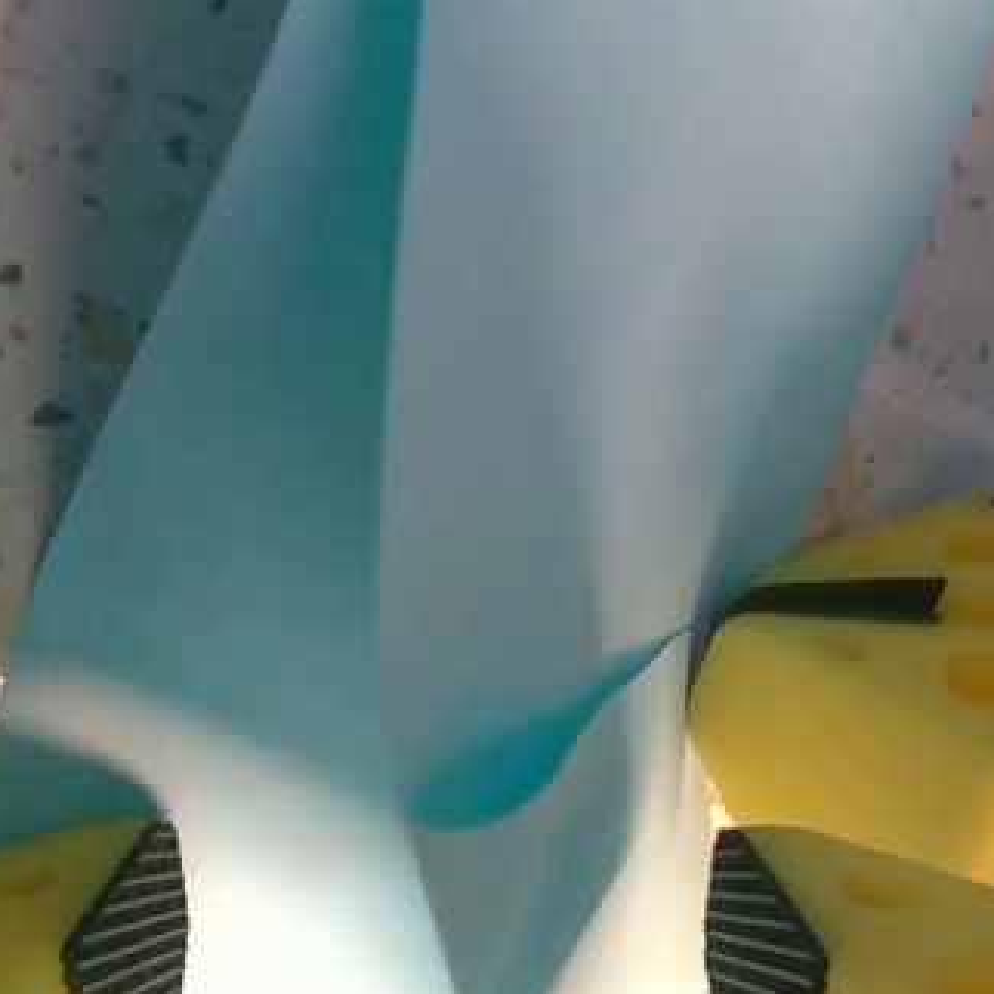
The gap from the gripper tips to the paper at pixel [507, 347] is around 4.2 cm.
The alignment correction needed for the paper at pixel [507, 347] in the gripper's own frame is 0.5 cm to the right and 3.6 cm up.
